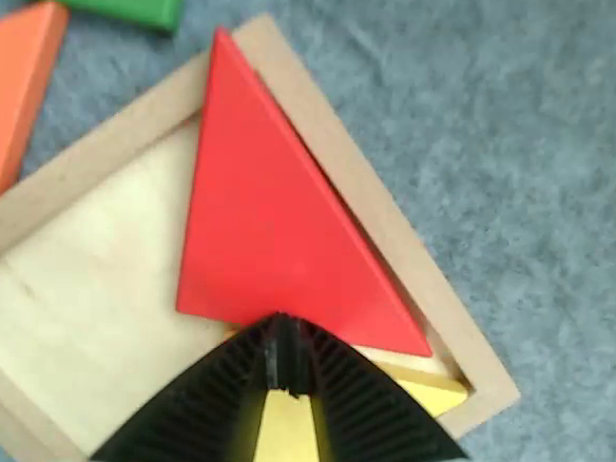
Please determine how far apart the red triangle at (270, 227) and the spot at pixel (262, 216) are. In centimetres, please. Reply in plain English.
Around 0.3 cm.
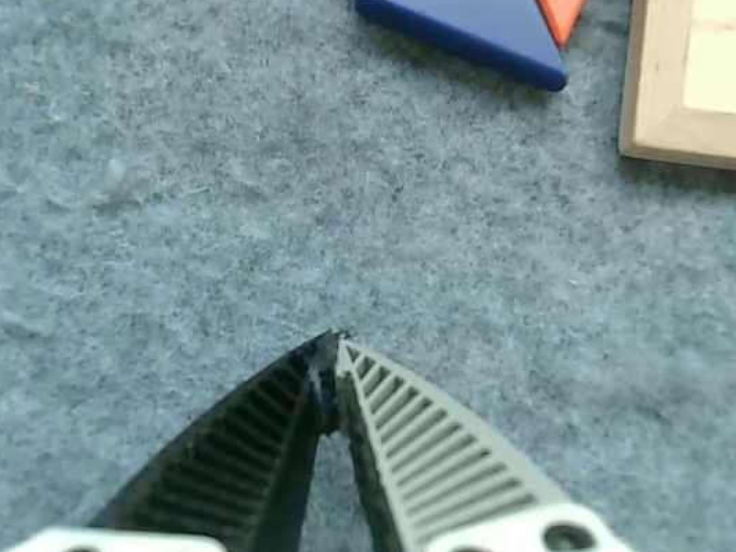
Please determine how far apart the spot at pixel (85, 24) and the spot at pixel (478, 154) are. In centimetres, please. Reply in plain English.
Around 9.5 cm.
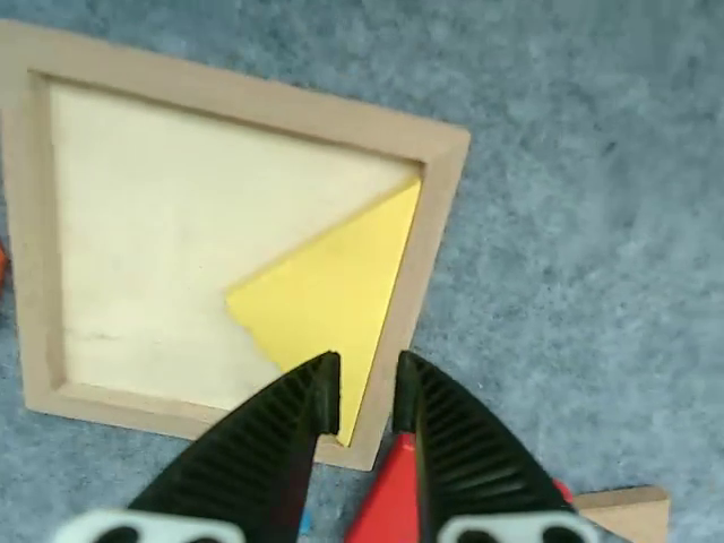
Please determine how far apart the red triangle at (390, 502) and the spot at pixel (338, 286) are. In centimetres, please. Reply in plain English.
Around 9.1 cm.
